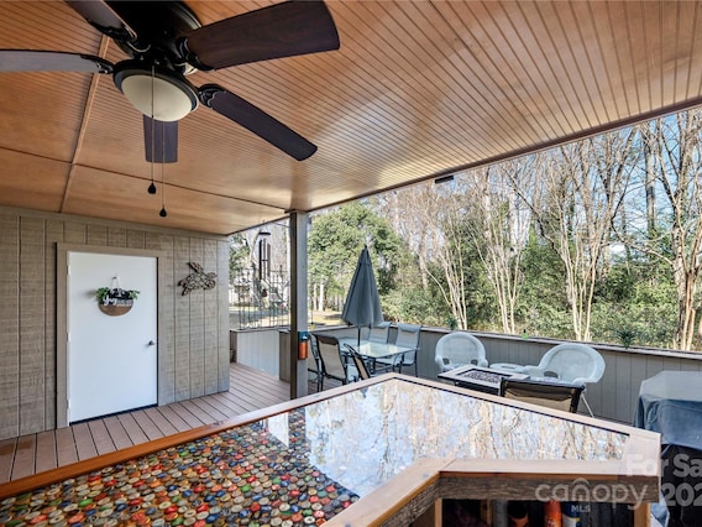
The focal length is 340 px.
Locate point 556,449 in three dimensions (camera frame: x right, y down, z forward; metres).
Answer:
(0.74, 0.67, 1.22)

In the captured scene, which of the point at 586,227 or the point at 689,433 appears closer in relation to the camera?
the point at 689,433

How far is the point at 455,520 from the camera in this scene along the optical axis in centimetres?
119

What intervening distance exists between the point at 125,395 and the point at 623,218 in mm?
7706

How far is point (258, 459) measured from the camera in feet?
3.94

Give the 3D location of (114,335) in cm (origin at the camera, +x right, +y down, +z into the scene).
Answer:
(-307, 94, 451)

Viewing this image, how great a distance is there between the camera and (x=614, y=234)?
5.38 m

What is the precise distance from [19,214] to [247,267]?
8.27 metres

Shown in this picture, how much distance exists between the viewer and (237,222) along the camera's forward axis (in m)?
4.87

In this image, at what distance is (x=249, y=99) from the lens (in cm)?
186

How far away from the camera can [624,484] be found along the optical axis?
3.32ft

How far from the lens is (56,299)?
414cm

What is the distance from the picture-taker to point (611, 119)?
2005mm

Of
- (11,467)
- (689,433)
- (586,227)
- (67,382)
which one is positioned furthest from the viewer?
(586,227)

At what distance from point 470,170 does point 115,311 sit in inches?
179

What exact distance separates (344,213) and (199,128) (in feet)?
25.5

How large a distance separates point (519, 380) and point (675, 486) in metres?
0.87

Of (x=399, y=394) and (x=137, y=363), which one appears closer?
(x=399, y=394)

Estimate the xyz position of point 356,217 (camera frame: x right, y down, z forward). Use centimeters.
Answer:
(17, -134, 980)

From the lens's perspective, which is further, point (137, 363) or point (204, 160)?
point (137, 363)

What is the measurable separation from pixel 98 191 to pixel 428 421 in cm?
363

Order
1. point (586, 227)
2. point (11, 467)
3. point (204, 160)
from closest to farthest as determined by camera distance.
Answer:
point (204, 160)
point (11, 467)
point (586, 227)

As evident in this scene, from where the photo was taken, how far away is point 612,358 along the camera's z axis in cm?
392
